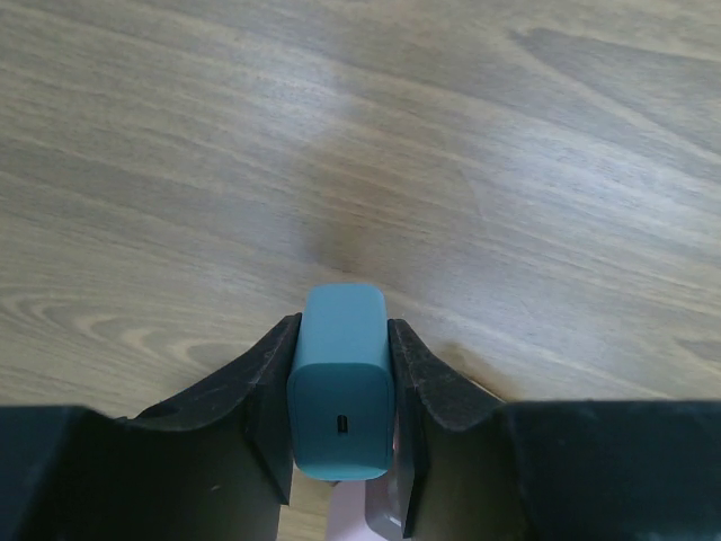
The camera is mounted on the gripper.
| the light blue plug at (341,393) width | 3 cm. |
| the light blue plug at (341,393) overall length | 6 cm. |
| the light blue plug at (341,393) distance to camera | 11 cm. |
